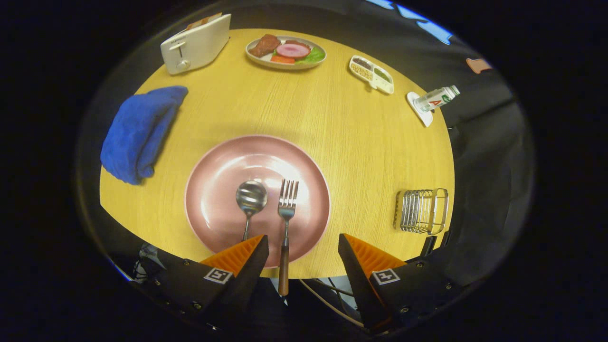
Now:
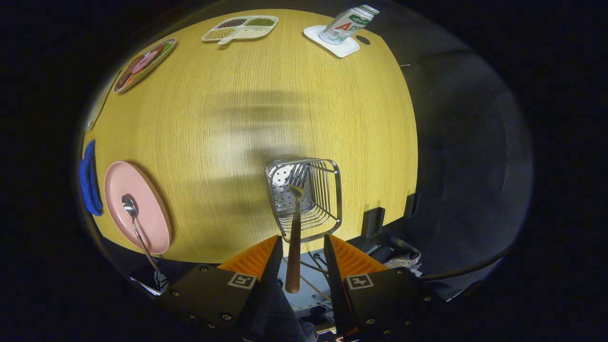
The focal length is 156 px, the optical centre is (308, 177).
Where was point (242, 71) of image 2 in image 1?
[386, 122]
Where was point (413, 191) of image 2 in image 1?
[447, 229]
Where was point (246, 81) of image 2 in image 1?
[390, 131]
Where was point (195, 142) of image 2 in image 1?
[362, 162]
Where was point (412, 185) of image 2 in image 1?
[447, 225]
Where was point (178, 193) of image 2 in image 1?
[335, 199]
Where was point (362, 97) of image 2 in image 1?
[434, 160]
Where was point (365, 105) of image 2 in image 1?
[435, 165]
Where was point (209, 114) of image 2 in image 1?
[372, 146]
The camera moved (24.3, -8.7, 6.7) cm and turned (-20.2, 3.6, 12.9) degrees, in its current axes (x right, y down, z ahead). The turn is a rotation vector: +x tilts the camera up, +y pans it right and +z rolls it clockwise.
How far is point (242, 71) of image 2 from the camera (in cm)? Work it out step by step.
Match in image 1: (386, 122)
Lens distortion: too large to triangulate
Depth by eye ~ 19.6 cm
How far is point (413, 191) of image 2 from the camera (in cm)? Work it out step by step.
Match in image 1: (447, 229)
Lens distortion: too large to triangulate
Depth by eye ~ 41.9 cm
